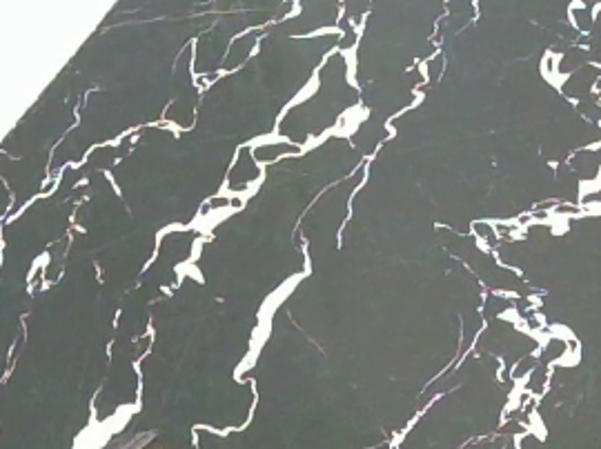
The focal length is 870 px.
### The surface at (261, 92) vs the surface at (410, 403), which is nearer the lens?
the surface at (410, 403)

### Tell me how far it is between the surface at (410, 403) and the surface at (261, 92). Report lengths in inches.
6.7 in

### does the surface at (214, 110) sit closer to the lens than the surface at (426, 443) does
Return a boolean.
false

